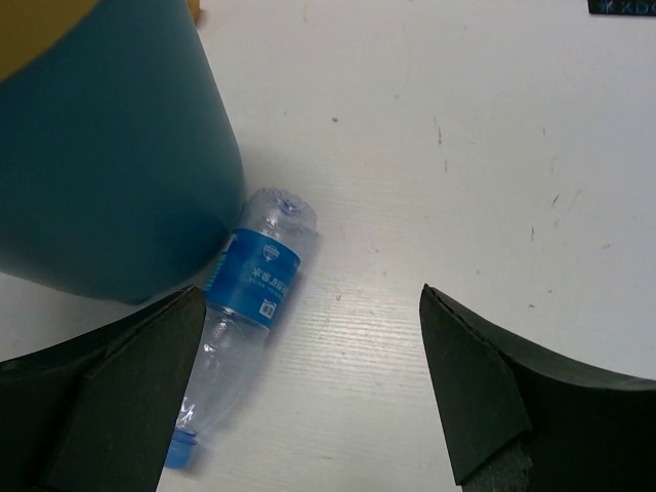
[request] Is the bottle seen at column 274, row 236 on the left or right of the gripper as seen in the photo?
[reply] left
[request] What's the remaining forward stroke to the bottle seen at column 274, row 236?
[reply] around 136 millimetres
